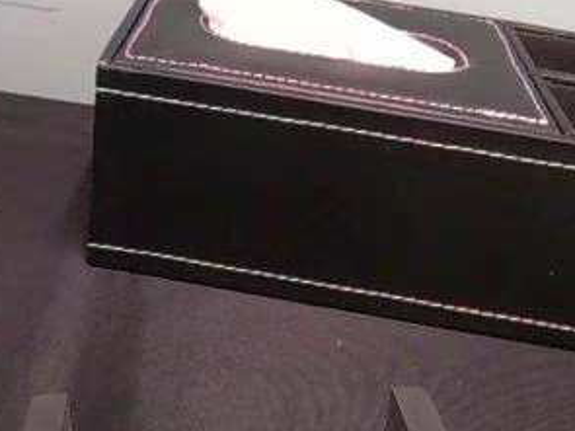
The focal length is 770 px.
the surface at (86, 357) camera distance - 11.2 inches
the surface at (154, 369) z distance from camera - 11.3 inches
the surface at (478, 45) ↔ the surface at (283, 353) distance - 6.4 inches
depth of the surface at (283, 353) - 12.1 inches
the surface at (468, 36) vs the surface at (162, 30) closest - The surface at (162, 30)
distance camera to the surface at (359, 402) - 11.6 inches
